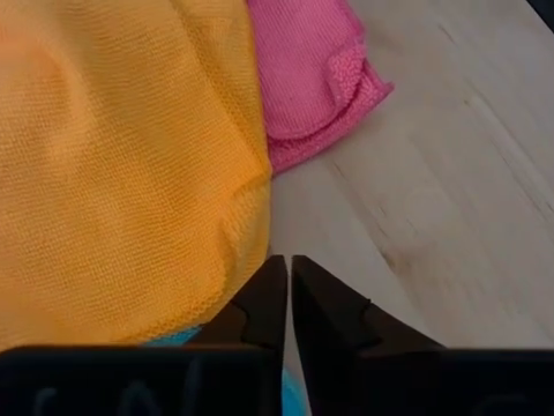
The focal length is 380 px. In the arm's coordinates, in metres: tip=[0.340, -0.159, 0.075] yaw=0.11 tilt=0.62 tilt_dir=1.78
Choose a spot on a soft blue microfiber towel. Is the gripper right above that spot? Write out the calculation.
Soft blue microfiber towel: at (294, 394)
Where the gripper would land: (292, 291)
Gap right in the image ≈ 0.000 m
Gap up in the image ≈ -0.046 m
Image right, in the arm's axes = (cos(yaw), sin(yaw)) = (cos(0.11), sin(0.11)) = (0.994, 0.110)
Image up, in the arm's axes = (-sin(yaw), cos(yaw)) = (-0.110, 0.994)
Move = gap right * image right + gap up * image up = 0.000 * (0.994, 0.110) + (-0.046) * (-0.110, 0.994) = (0.005, -0.046) m
Goal = tip + move = (0.340, -0.159) + (0.005, -0.046) = (0.345, -0.205) m
Distance to move = sqrt(0.005^2 + (-0.046)^2) = 0.046 m
Lined up (within 0.02 m)? 0.046 >= 0.02, so no
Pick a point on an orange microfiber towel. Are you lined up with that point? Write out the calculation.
Orange microfiber towel: at (79, 165)
Where the gripper would land: (292, 291)
Gap right in the image ≈ -0.077 m
Gap up in the image ≈ 0.041 m
Image right, in the arm's axes = (cos(yaw), sin(yaw)) = (cos(0.11), sin(0.11)) = (0.994, 0.110)
Image up, in the arm's axes = (-sin(yaw), cos(yaw)) = (-0.110, 0.994)
Move = gap right * image right + gap up * image up = -0.077 * (0.994, 0.110) + 0.041 * (-0.110, 0.994) = (-0.081, 0.032) m
Goal = tip + move = (0.340, -0.159) + (-0.081, 0.032) = (0.259, -0.127) m
Distance to move = sqrt((-0.081)^2 + 0.032^2) = 0.087 m
Lined up (within 0.02 m)? 0.087 >= 0.02, so no
